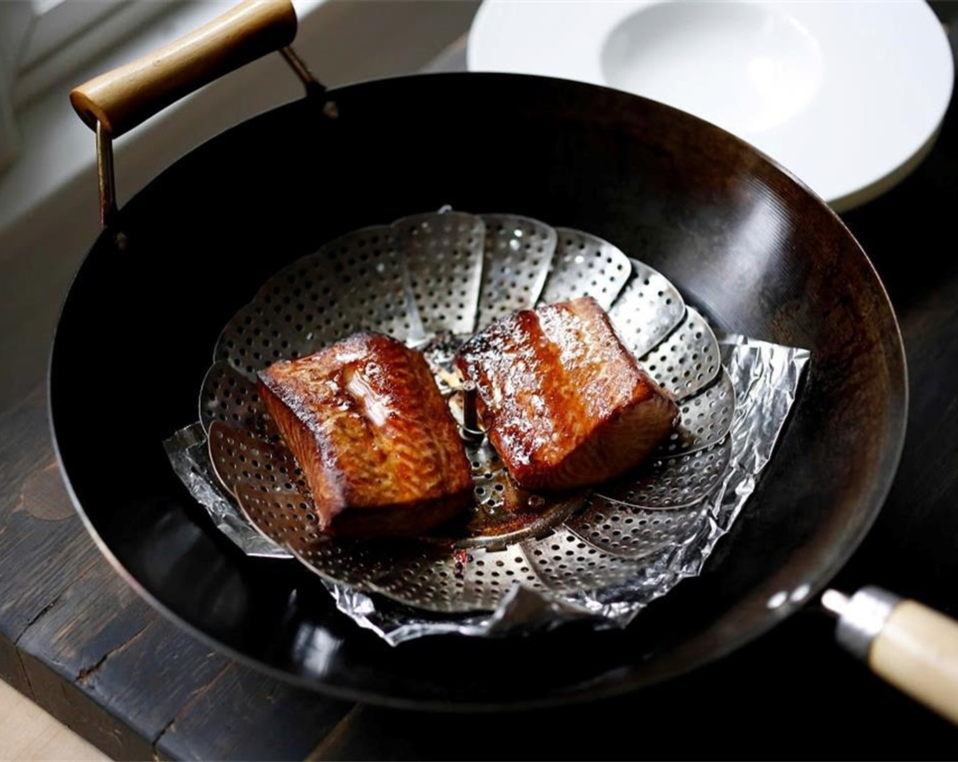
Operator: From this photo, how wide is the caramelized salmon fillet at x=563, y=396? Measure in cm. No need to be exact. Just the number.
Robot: 8
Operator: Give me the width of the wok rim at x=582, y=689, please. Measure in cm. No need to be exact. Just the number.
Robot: 31
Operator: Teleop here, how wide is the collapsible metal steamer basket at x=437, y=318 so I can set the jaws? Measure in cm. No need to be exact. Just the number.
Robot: 24
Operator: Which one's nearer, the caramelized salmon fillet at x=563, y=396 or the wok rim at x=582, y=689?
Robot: wok rim
